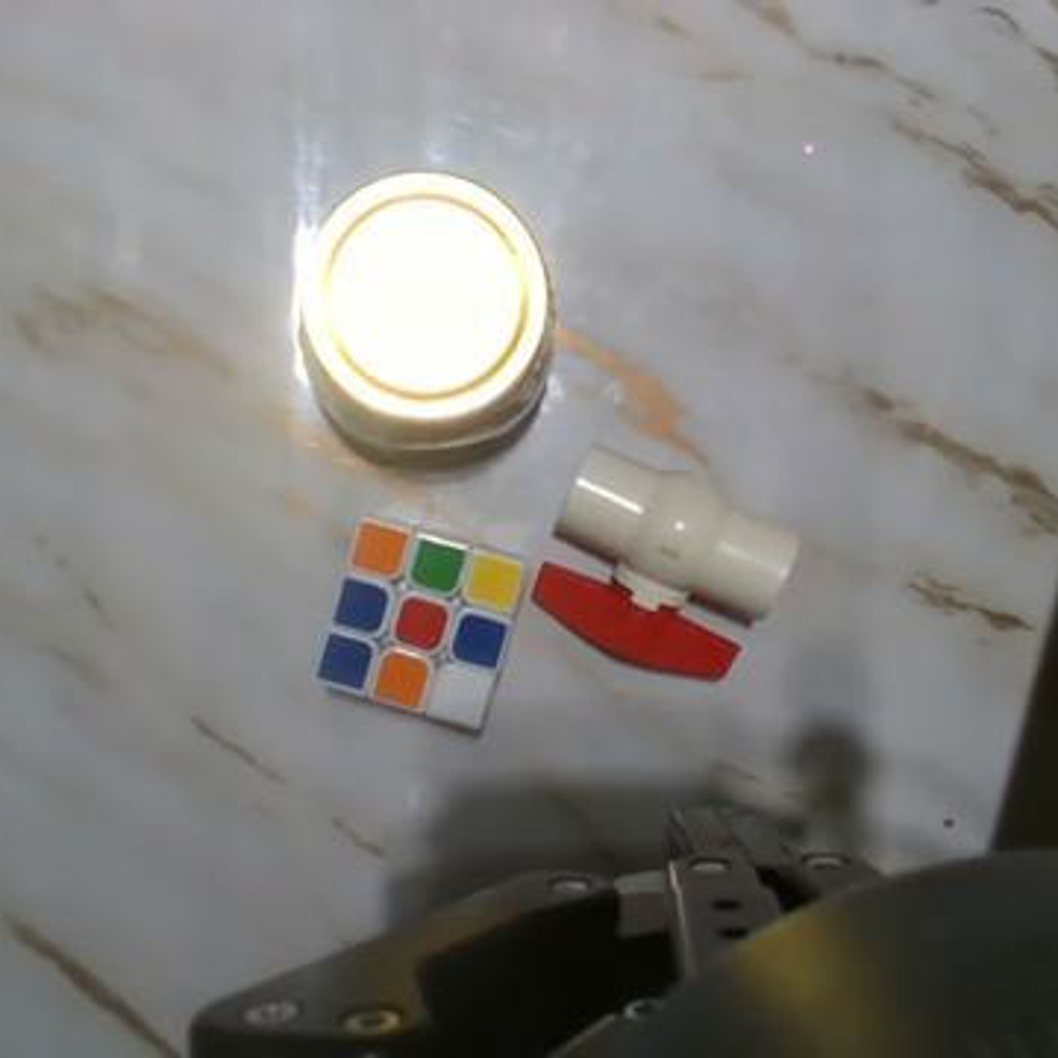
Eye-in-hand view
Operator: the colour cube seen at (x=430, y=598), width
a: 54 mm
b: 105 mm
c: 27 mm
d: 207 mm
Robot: a
